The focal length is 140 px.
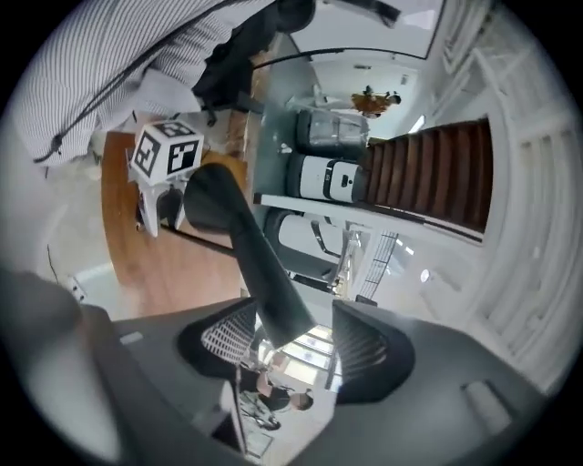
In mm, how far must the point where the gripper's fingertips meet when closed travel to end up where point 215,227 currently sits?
159

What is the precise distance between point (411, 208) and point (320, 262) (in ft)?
5.335

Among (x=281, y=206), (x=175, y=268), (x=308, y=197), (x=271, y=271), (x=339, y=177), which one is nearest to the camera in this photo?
(x=271, y=271)

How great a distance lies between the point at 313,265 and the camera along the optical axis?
5.088ft

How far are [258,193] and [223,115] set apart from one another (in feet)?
2.861

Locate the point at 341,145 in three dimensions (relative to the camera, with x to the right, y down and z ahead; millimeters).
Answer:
(723, -1288, 1785)

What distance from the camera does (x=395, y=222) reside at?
38.07 inches

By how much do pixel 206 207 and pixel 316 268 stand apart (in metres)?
1.479

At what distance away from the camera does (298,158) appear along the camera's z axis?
1825 mm

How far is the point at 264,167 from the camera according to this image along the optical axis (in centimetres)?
152.3

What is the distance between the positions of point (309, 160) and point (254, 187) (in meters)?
0.902

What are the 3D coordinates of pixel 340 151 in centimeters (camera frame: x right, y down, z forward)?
(75.5, -127.0, 193.2)

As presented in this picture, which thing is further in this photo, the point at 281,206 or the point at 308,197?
the point at 308,197

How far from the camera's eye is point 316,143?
1878 mm

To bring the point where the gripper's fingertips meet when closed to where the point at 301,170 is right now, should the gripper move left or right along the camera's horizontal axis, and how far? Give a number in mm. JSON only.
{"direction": "right", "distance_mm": 128}

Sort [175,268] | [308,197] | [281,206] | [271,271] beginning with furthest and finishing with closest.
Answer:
[308,197], [281,206], [175,268], [271,271]

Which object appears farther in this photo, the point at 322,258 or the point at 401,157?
the point at 401,157

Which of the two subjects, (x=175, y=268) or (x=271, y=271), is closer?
(x=271, y=271)

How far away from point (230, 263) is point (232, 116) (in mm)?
1358

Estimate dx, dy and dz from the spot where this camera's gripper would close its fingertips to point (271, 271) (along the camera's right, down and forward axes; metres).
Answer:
(-0.014, -0.011, 0.033)

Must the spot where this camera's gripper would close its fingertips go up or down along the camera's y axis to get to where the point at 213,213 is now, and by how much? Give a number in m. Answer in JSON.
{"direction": "up", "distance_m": 0.081}

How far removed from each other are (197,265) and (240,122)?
129.0 centimetres

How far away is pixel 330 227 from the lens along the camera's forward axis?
1568mm

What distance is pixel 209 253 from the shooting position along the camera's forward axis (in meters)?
0.604

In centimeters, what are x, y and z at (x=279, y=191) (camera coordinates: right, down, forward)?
(-19.0, -57.7, 192.2)

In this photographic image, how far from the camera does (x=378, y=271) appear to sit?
6.351m

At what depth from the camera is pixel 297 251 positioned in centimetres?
161.2
